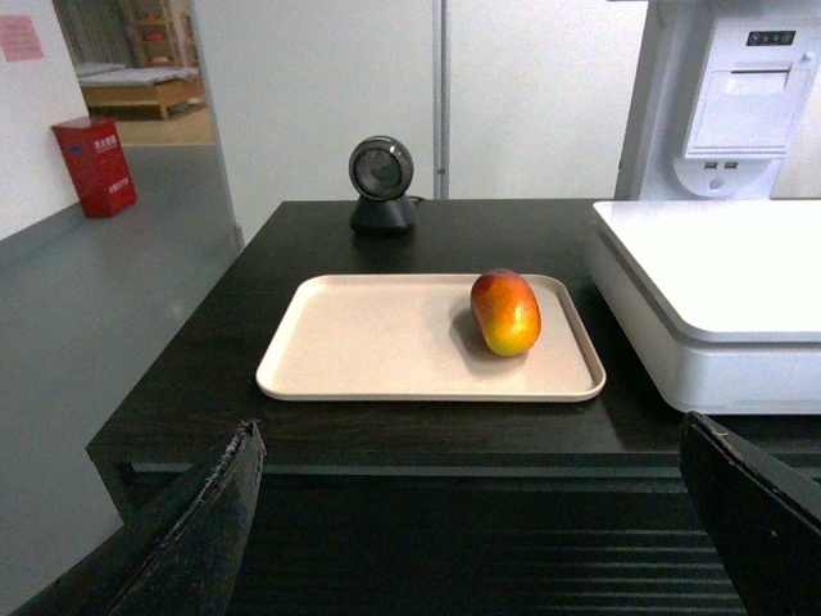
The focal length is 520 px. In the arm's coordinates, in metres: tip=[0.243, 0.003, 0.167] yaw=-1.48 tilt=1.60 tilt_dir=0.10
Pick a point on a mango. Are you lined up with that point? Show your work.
Mango: at (504, 311)
Spot straight below the gripper: below the image
Offset right in the image ≈ 0.066 m
Offset up in the image ≈ 0.331 m
Image right, in the arm's axes = (cos(yaw), sin(yaw)) = (cos(-1.48), sin(-1.48)) = (0.091, -0.996)
Image up, in the arm's axes = (-sin(yaw), cos(yaw)) = (0.996, 0.091)
Move = offset right × image right + offset up × image up = 0.066 × (0.091, -0.996) + 0.331 × (0.996, 0.091) = (0.336, -0.036) m
Goal = tip + move = (0.243, 0.003) + (0.336, -0.036) = (0.579, -0.033) m
Length of the move = √(0.336² + (-0.036)²) = 0.338 m
Lined up (within 0.02 m)? 0.338 ≥ 0.02, so no
